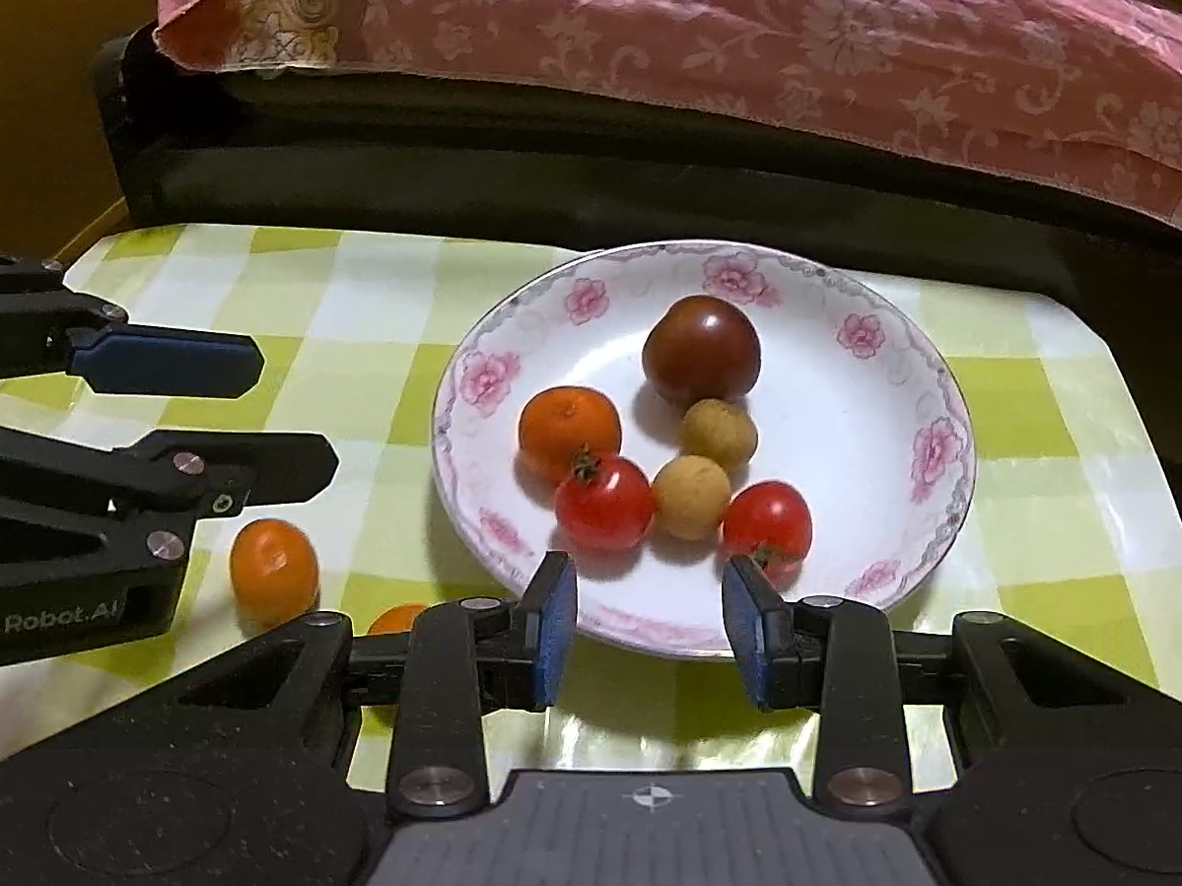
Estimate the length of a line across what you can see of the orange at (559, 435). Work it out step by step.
Physical size ≈ 3.8 cm
Opposite edges: (518, 466), (609, 400)
Size in pixels = sqrt((609 - 518)^2 + (466 - 400)^2) = 112 px
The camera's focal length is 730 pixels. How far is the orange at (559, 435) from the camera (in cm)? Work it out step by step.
Distance from the camera = focal length * physical size / size in pixels = 730 * 3.8 / 112 = 24.8 cm
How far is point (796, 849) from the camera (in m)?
0.046
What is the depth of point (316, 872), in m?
0.039
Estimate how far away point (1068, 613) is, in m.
0.217
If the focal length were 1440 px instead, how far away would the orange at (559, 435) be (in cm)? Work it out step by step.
Distance from the camera = focal length * physical size / size in pixels = 1440 * 3.8 / 112 = 48.9 cm
